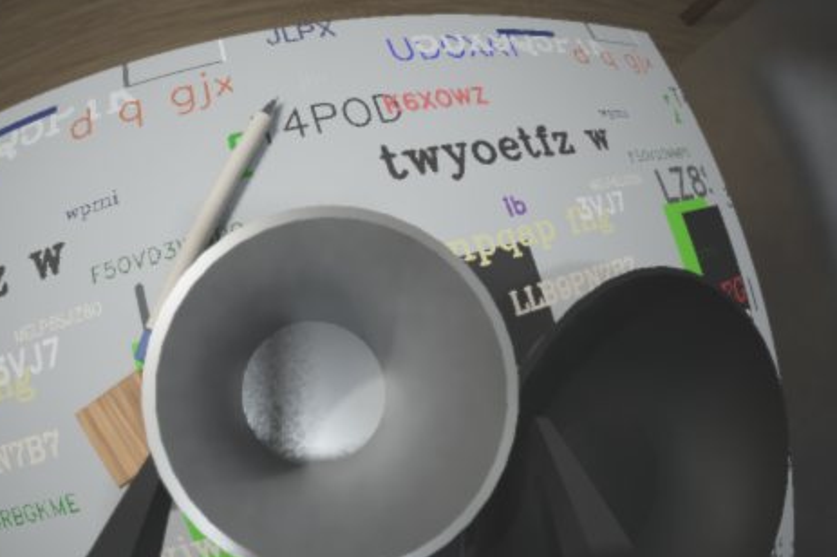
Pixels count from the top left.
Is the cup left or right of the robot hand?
left
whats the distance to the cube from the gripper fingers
approximately 80 mm
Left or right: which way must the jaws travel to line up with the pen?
left
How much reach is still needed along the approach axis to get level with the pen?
approximately 82 mm
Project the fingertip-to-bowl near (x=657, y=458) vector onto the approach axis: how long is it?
approximately 35 mm
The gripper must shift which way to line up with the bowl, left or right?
right
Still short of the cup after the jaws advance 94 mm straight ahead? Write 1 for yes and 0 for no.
0
